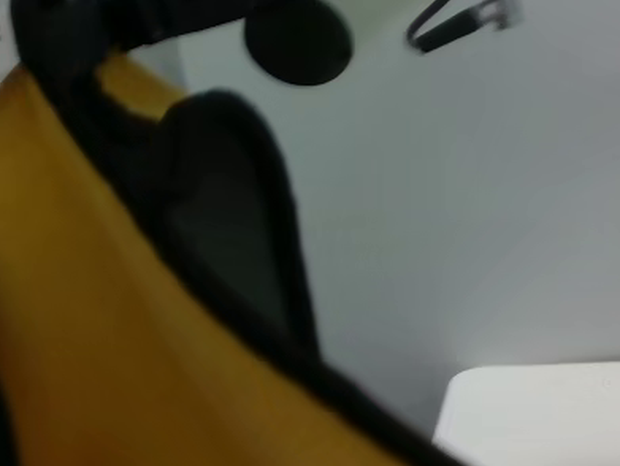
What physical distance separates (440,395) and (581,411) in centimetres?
13.6

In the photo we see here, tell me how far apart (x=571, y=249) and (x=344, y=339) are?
196 millimetres

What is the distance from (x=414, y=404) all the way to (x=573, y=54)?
1.019 feet

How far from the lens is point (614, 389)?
2.342ft

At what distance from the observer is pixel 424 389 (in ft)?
2.622

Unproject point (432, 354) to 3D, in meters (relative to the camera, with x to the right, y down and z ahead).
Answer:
(0.098, 0.098, 0.787)

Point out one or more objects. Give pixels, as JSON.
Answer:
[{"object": "towel", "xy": [110, 343]}]

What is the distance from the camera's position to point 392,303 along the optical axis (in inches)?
30.74

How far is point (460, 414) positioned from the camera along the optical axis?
2.342 ft

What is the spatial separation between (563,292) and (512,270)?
40 millimetres

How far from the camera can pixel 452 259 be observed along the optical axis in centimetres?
75.5

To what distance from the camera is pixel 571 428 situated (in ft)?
2.199

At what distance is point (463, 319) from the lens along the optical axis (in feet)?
2.528

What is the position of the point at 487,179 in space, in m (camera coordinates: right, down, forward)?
(0.133, -0.040, 0.728)

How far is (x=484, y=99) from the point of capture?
2.322 feet
